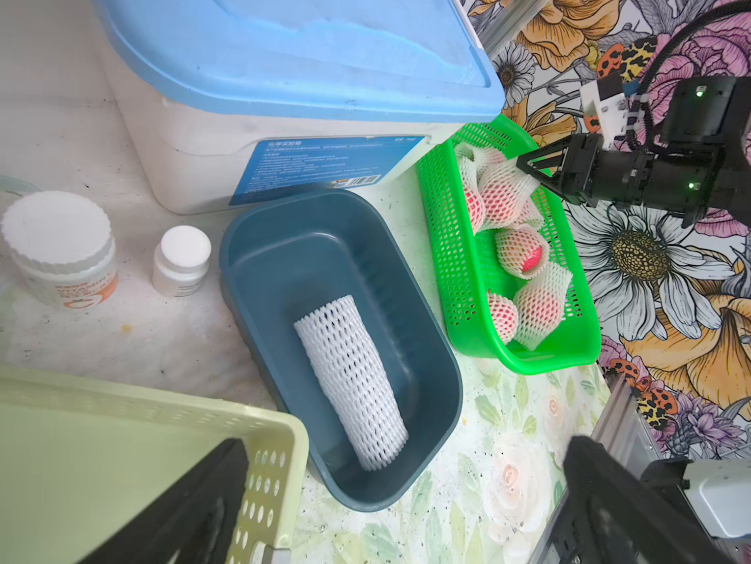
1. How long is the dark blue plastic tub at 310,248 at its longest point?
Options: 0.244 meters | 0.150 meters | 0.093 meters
0.244 meters
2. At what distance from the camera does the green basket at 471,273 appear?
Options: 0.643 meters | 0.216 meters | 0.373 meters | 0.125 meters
0.373 meters
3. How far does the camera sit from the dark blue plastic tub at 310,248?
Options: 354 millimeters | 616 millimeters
354 millimeters
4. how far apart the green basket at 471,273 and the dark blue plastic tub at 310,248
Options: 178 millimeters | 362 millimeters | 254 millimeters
178 millimeters
